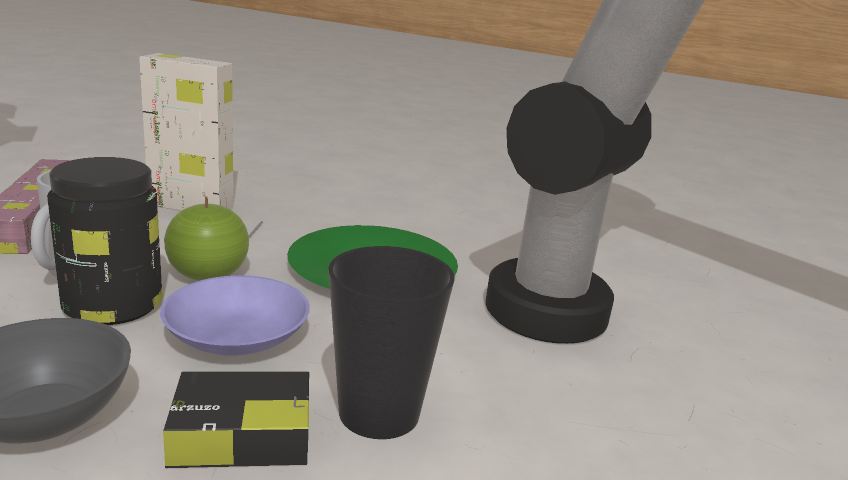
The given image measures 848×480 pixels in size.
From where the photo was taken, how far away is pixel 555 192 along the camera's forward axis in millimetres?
559

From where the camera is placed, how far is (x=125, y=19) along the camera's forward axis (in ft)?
7.899

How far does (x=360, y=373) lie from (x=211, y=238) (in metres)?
0.245

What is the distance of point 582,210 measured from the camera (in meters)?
0.577

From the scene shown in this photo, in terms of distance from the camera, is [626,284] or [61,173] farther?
[626,284]

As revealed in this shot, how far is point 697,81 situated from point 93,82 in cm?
195.7

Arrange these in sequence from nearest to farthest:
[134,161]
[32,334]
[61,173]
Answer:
[32,334] < [61,173] < [134,161]

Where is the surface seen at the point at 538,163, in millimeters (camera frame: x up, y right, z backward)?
(64, 96, -563)

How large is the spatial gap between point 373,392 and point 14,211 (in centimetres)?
45.0

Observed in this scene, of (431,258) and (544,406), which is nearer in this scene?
(431,258)

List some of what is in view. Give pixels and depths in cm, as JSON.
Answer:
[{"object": "box", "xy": [188, 129], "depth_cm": 76.1}, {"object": "jar", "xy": [105, 239], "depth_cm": 52.3}]

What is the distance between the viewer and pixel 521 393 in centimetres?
52.6

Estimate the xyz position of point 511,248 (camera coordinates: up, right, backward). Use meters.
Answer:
(-0.010, 0.103, -0.796)

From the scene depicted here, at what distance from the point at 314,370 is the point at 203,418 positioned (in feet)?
0.399

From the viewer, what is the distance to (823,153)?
147.6 cm

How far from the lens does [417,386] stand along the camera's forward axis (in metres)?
0.449

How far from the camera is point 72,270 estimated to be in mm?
531

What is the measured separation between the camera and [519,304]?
1.959 feet
